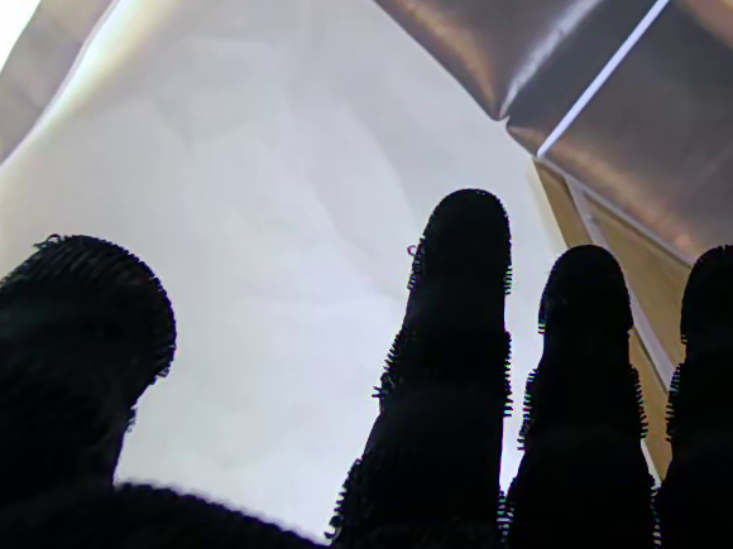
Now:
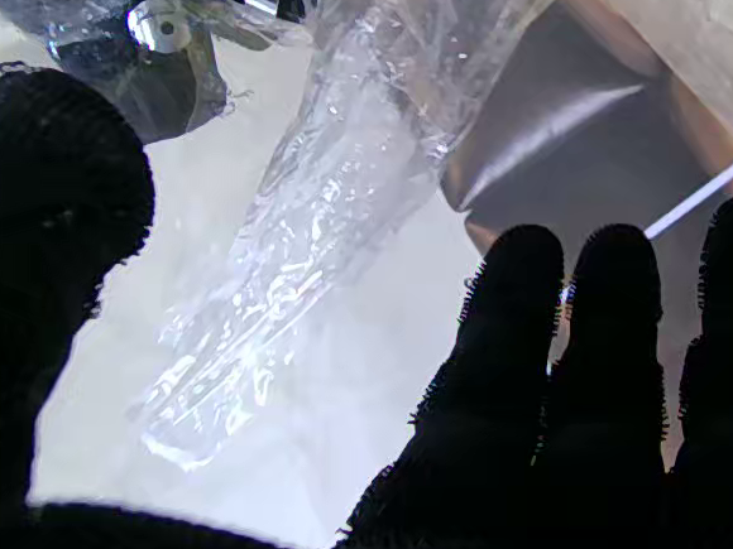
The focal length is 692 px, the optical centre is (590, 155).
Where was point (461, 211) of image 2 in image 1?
[501, 119]
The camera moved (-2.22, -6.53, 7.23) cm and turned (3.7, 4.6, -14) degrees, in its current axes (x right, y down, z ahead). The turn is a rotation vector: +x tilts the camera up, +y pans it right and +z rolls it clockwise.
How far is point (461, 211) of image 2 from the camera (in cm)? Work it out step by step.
Same point in image 1: (501, 119)
Lens distortion: small
Without the rotation = (501, 119) rotated by (-3.7, -4.6, 14) degrees = (451, 136)
Parallax in y = 136 − 211 = -75 px
Pixels from centre = 136 − 155 = -19 px
Depth = (focal length × move down − pixels from centre × move ahead) ÷ parallax = (692 × (-6.53) − (-19) × 7.23) ÷ (-75) = (-4518.76 − (-137.37)) ÷ (-75) = -4381.39 ÷ (-75) = 58.4 cm
